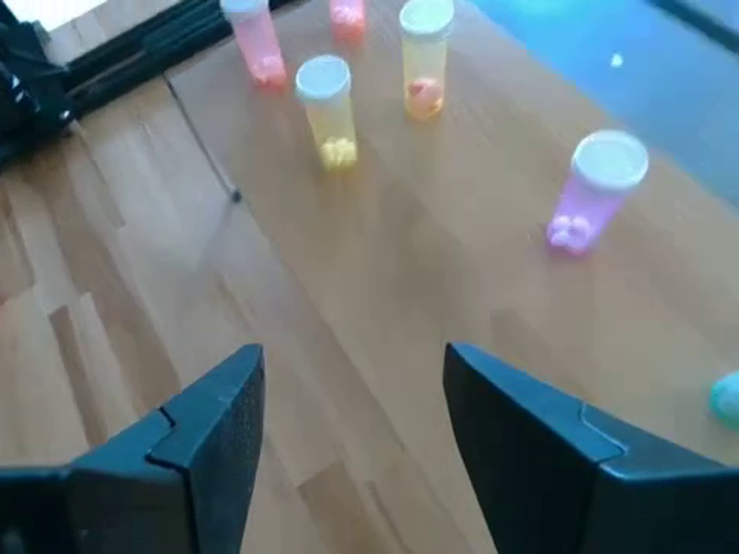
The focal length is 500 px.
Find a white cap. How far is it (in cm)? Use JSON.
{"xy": [324, 79], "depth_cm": 23.9}
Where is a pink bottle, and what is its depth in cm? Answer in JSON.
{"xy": [610, 160], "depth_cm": 19.3}
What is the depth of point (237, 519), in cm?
8.2
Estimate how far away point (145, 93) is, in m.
0.57
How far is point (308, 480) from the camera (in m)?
0.36
